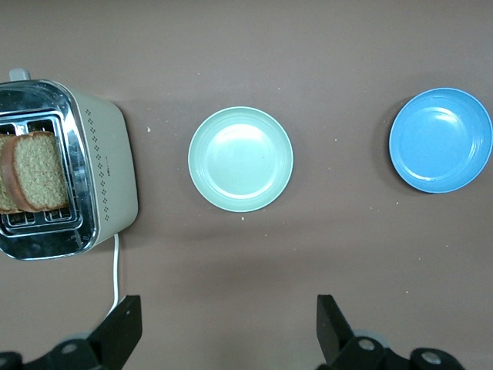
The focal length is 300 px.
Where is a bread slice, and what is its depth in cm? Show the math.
Position in the image: (33, 176)
Edges: (24, 135), (41, 210)
Span in the image = √((41 - 24)² + (210 - 135)²) = 77 px
True span ≈ 9.9 cm
Distance = focal length · true span / span in the image = 300 · 9.9 / 77 = 38.6 cm
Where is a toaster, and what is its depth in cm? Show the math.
Position in the image: (86, 123)
Edges: (68, 89), (68, 255)
Span in the image = 255 - 89 = 166 px
True span ≈ 23.4 cm
Distance = focal length · true span / span in the image = 300 · 23.4 / 166 = 42.3 cm
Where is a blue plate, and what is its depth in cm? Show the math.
Position in the image: (441, 142)
Edges: (437, 89), (444, 192)
Span in the image = √((444 - 437)² + (192 - 89)²) = 103 px
True span ≈ 19.7 cm
Distance = focal length · true span / span in the image = 300 · 19.7 / 103 = 57.4 cm
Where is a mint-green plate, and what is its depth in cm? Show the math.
Position in the image: (240, 153)
Edges: (188, 159), (293, 159)
Span in the image = 293 - 188 = 105 px
True span ≈ 19.9 cm
Distance = focal length · true span / span in the image = 300 · 19.9 / 105 = 56.9 cm
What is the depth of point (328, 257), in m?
0.613
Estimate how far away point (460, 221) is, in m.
0.602
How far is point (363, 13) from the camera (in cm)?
55.7
